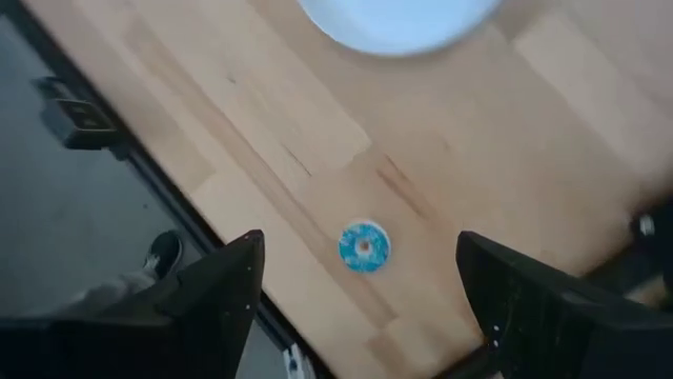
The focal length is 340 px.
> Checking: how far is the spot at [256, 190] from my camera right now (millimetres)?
350 mm
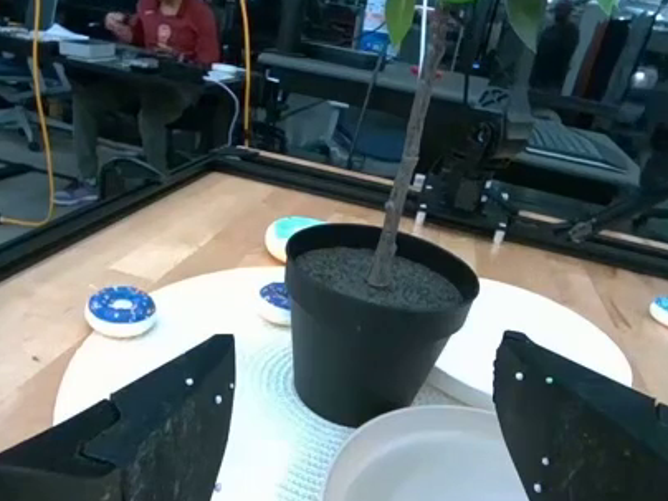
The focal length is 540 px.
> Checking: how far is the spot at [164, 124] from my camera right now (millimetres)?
2081 mm
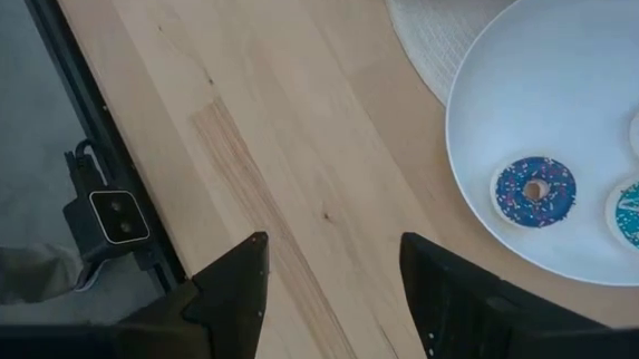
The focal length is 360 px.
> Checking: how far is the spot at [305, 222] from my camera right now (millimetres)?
279 mm
